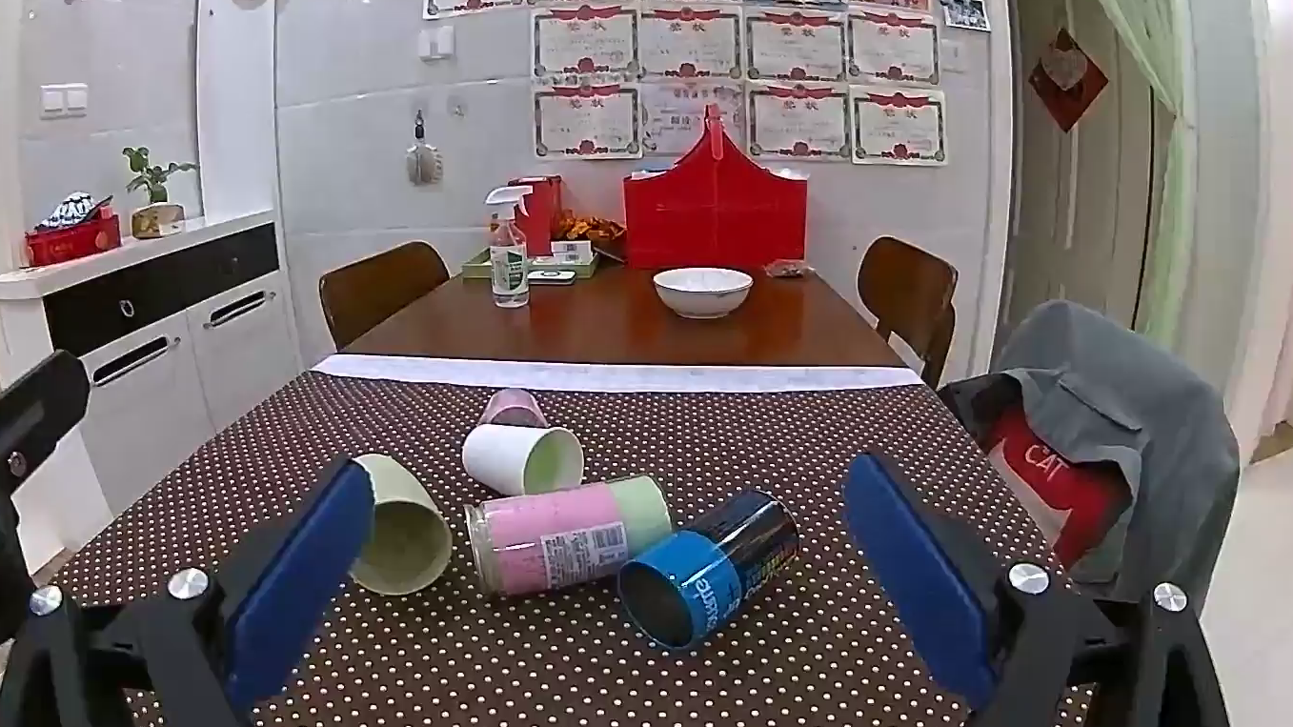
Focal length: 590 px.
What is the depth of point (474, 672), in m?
0.30
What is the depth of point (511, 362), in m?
0.80
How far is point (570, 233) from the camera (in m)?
1.44
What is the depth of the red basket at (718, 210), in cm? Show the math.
Real size: about 41.8 cm
Opposite edges: (623, 187), (806, 190)
Size in the image = sqrt((806 - 623)^2 + (190 - 187)^2) = 183 px
Depth = focal length * real size / size in the image = 590 * 41.8 / 183 = 134.8 cm
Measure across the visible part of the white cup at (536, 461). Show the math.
Real size: about 10.4 cm
Opposite edges: (463, 457), (583, 465)
Size in the image = sqrt((583 - 463)^2 + (465 - 457)^2) = 120 px
